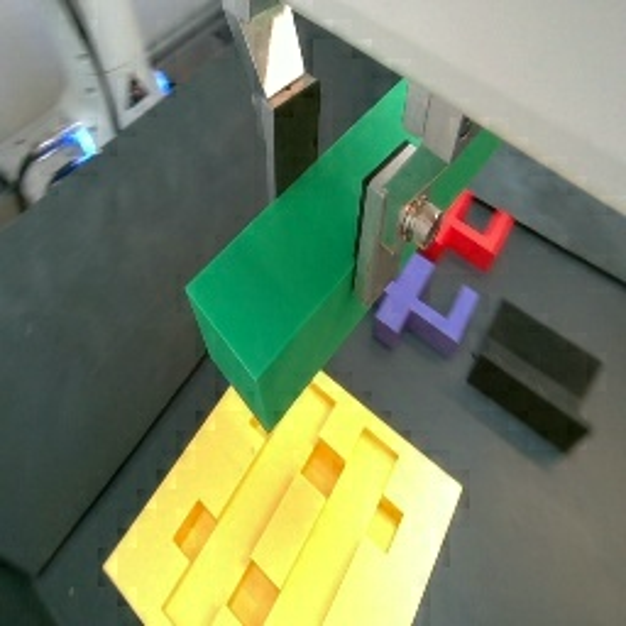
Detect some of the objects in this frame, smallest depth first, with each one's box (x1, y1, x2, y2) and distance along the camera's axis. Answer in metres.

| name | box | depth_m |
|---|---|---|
| yellow slotted board | [105, 374, 462, 626] | 0.351 |
| black plastic block | [467, 301, 602, 452] | 0.456 |
| purple plastic block | [374, 254, 479, 355] | 0.474 |
| red plastic block | [423, 191, 514, 271] | 0.522 |

